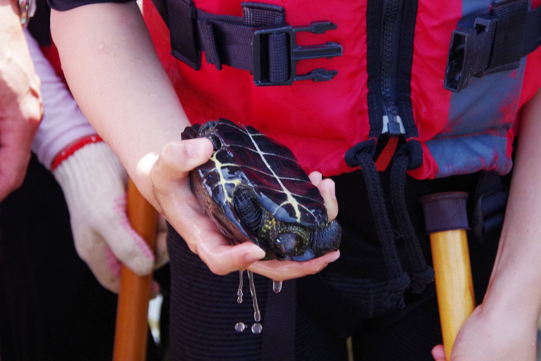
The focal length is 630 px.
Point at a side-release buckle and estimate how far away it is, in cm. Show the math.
Pixel: (294, 52)
Endpoints: (252, 58), (341, 47)
Size in the image = √((341 - 252)² + (58 - 47)²) = 90 px
Physical size ≈ 7.1 cm
Distance from the camera = focal length × physical size / size in the image = 630 × 7.1 / 90 = 49.7 cm
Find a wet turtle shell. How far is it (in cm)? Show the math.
Pixel: (260, 193)
Endpoints: (186, 127), (325, 253)
Size in the image = √((325 - 186)² + (253 - 127)²) = 188 px
Physical size ≈ 13.3 cm
Distance from the camera = focal length × physical size / size in the image = 630 × 13.3 / 188 = 44.6 cm
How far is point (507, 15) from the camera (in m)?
0.495
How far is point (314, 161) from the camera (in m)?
0.548
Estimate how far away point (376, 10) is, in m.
0.487
